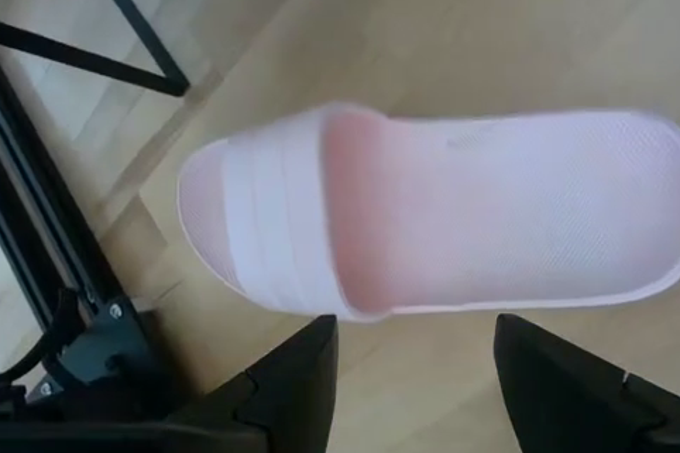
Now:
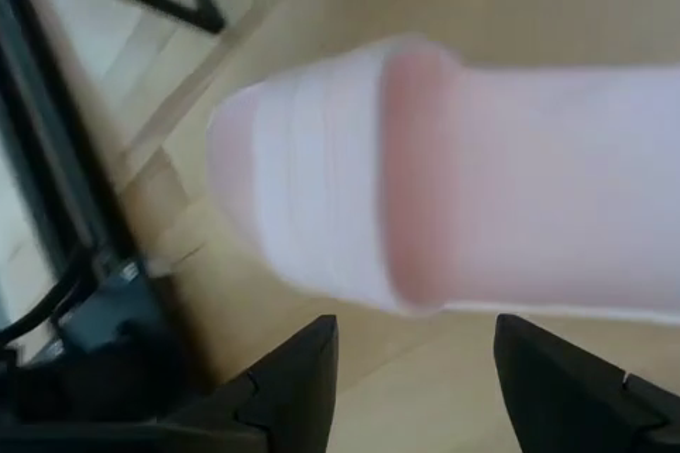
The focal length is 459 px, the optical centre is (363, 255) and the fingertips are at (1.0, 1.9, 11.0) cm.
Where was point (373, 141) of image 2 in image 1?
[319, 184]
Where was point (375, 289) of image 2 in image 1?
[333, 304]
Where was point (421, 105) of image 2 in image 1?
[355, 152]
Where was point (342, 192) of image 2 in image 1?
[298, 228]
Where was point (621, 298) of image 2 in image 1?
[519, 292]
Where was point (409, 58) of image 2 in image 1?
[343, 117]
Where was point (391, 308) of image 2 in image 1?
[348, 317]
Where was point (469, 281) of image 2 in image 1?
[407, 290]
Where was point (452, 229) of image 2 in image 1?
[390, 249]
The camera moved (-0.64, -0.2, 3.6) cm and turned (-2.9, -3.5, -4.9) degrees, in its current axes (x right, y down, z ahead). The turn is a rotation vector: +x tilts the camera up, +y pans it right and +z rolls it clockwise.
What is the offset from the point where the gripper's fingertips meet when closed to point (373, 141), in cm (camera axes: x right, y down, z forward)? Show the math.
In image 1: (319, 184)
Lens distortion: small
With the camera's turn undone = (319, 184) rotated by (2.9, 3.5, 4.9) degrees = (354, 158)
Disparity in x = 354 - 373 = -19 px
Pixels from centre = 354 - 363 = -9 px
Depth = (focal length * move right - pixels from centre * move ahead) / disparity = (459 * (-0.64) - (-9) * 3.6) / (-19) = (-293.76 - (-32.4)) / (-19) = -261.36 / (-19) = 13.8 cm
Right of the camera = (x - centre x) * depth / focal length = (373 - 363) * 13.8 / 459 = 0.3 cm
Down from the camera = (y - centre y) * depth / focal length = (141 - 255) * 13.8 / 459 = -3.4 cm
From the fingertips = (right, down, depth) - fingertips = (0.3, -3.4, 13.8) - (1.0, 1.9, 11.0) = (-0.7, -5.3, 2.8) cm
Would the fingertips close on that exact spot? no
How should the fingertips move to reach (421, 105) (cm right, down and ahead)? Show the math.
In image 1: (355, 152)
Lens distortion: small
With the camera's turn undone = (355, 152) rotated by (2.9, 3.5, 4.9) degrees = (393, 128)
Disparity in x = 393 - 421 = -28 px
Pixels from centre = 393 - 363 = 30 px
Depth = (focal length * move right - pixels from centre * move ahead) / disparity = (459 * (-0.64) - 30 * 3.6) / (-28) = (-293.76 - 108) / (-28) = -401.76 / (-28) = 14.3 cm
Right of the camera = (x - centre x) * depth / focal length = (421 - 363) * 14.3 / 459 = 1.8 cm
Down from the camera = (y - centre y) * depth / focal length = (105 - 255) * 14.3 / 459 = -4.7 cm
From the fingertips = (right, down, depth) - fingertips = (1.8, -4.7, 14.3) - (1.0, 1.9, 11.0) = (0.8, -6.6, 3.3) cm
Would the fingertips close on that exact spot? no
